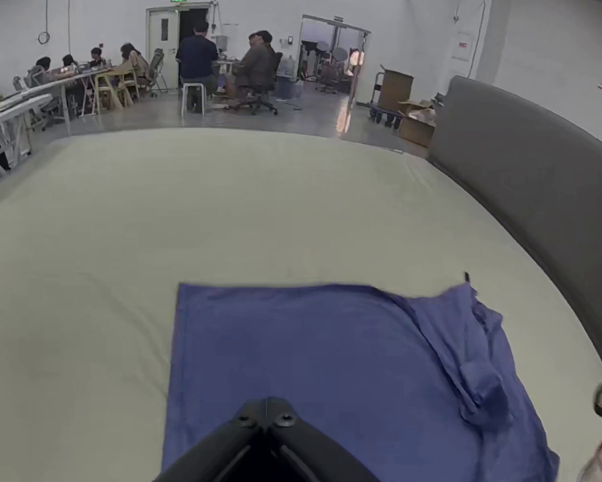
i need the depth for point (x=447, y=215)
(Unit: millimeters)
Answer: That's 862 mm.
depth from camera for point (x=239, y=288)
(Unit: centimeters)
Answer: 43.3 cm, roughly.
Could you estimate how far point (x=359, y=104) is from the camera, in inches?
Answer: Approximately 273.0 in.
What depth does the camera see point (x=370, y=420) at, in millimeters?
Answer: Around 296 mm.
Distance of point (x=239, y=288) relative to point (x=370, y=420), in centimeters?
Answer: About 28.0 cm, straight-line.
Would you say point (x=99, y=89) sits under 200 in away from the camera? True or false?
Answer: True
